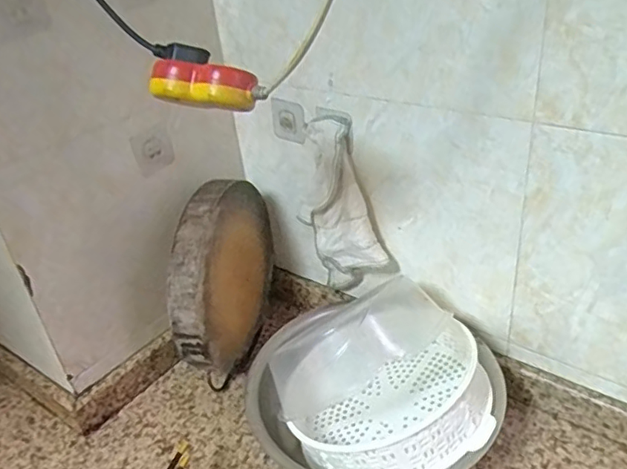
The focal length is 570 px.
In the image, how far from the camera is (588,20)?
503mm

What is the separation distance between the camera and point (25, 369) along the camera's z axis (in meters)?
0.761

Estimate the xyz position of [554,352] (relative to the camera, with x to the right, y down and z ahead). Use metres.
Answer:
(0.293, 0.143, 0.688)

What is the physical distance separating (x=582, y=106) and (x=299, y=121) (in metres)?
0.370

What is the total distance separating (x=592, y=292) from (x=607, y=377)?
0.389 ft

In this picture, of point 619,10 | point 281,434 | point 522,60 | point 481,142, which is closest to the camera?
point 619,10

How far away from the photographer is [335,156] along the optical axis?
2.409 feet

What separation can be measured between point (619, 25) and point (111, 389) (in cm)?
71.3

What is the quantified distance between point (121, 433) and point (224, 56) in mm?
543

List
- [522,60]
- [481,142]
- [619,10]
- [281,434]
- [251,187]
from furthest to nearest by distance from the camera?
1. [251,187]
2. [281,434]
3. [481,142]
4. [522,60]
5. [619,10]

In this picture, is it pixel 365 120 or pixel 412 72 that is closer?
pixel 412 72

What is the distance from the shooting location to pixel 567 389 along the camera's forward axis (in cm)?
68.6

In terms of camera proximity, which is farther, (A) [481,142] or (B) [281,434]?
(B) [281,434]

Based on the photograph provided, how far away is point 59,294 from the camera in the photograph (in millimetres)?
683

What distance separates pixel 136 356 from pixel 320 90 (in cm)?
44.0

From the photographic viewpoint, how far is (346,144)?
2.415 feet

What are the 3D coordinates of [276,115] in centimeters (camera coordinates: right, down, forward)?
(-5.3, -17.1, 81.0)

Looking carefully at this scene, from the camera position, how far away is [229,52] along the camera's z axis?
82.6 centimetres

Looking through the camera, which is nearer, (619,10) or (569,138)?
(619,10)

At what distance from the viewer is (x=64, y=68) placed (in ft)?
2.176

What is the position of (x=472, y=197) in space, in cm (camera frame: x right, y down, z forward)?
(18.7, -4.3, 66.5)

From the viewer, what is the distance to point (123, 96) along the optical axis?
714mm
